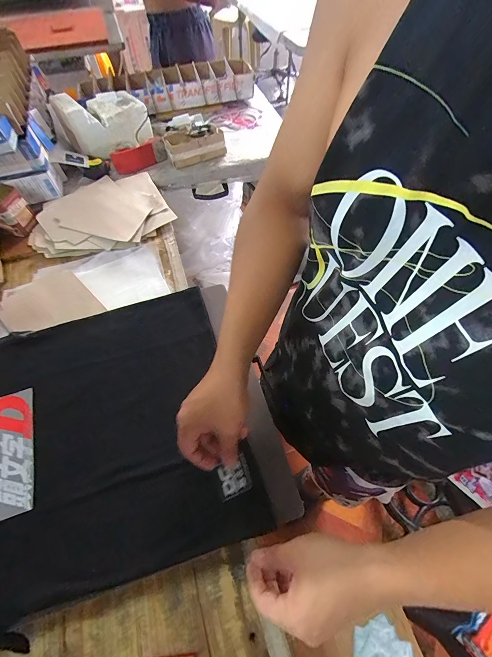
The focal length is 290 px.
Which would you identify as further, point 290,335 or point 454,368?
point 290,335

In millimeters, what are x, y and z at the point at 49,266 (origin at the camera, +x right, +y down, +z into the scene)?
(-497, -156, 731)

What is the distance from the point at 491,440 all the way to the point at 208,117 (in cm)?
128.5

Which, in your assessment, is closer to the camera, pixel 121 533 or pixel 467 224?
pixel 467 224

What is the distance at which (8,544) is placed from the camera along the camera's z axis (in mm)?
346

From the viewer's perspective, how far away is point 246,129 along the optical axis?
1.014 meters

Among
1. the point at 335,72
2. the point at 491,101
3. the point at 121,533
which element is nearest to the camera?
the point at 491,101

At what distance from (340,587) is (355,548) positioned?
3.4 centimetres

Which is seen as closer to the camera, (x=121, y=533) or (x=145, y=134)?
(x=121, y=533)

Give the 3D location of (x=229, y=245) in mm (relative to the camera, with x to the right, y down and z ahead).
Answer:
(-75, -375, 1310)

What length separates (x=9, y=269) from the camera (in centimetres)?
73.4

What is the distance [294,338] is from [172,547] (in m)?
0.290

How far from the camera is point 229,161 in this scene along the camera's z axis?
0.916 meters

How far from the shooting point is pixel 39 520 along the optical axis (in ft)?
1.177

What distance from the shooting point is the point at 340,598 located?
249mm

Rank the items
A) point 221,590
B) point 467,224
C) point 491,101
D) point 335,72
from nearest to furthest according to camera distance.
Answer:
point 491,101, point 467,224, point 335,72, point 221,590

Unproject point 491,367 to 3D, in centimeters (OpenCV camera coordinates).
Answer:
(13.8, 2.2, 16.3)

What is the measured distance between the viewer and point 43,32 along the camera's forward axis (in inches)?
49.78

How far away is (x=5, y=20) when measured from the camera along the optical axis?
1.247 meters

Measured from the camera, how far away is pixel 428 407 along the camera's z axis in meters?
0.214

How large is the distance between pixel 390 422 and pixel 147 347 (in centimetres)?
36.2

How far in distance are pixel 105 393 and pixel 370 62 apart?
47.5 centimetres

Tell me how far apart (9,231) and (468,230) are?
0.978 m
